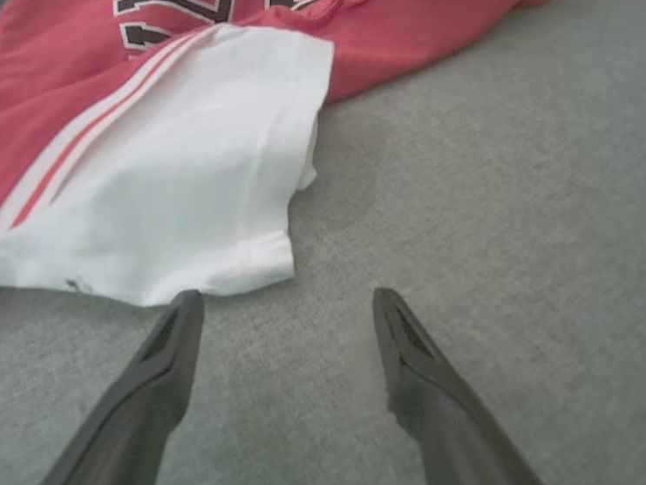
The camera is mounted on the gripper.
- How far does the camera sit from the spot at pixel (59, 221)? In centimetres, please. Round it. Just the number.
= 11
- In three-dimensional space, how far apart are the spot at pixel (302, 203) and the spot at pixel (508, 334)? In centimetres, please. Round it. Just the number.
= 7
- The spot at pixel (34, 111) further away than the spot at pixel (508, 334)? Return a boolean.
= true
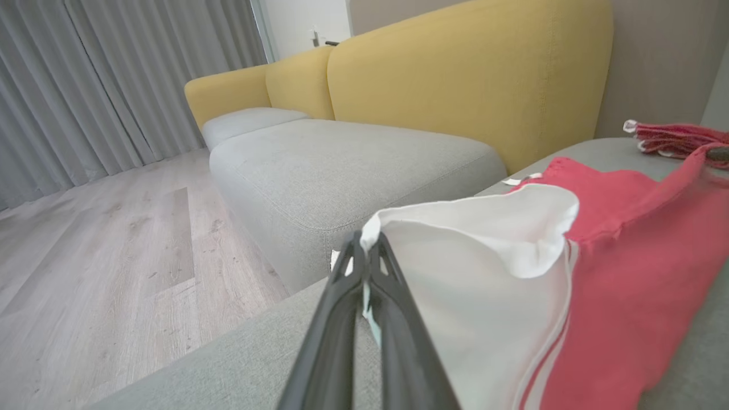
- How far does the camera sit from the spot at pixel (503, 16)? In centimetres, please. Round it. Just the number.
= 63
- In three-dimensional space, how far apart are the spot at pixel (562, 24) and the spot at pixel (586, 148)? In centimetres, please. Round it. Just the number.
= 28
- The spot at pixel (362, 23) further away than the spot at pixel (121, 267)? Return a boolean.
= true
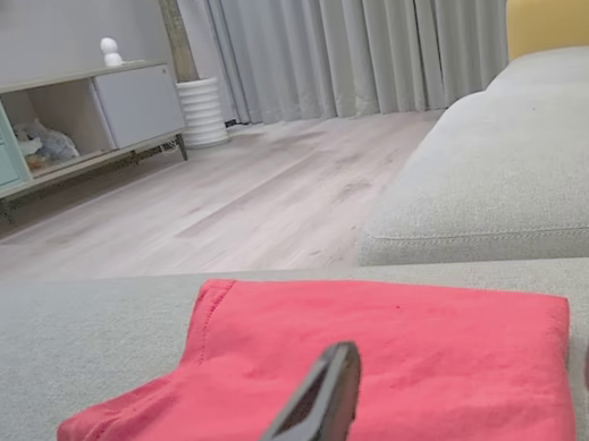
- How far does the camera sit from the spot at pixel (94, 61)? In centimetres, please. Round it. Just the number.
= 330
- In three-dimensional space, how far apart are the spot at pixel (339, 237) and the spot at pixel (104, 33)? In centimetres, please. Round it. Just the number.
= 220
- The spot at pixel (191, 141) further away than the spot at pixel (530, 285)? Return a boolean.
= true
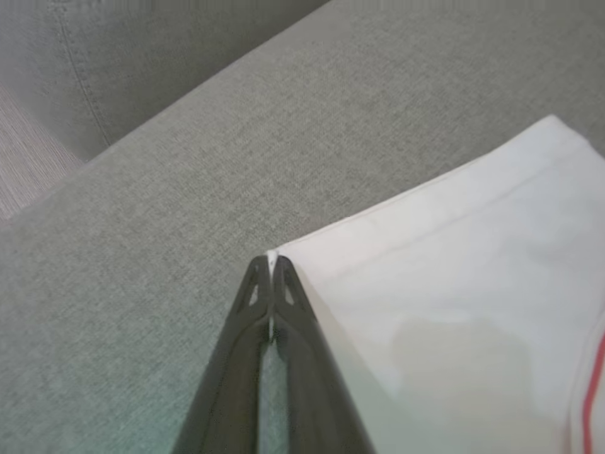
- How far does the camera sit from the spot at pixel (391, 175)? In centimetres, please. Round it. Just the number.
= 13
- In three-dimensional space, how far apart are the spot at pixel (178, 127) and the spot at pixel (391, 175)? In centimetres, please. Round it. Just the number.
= 10
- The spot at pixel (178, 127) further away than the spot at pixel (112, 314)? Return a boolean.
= true
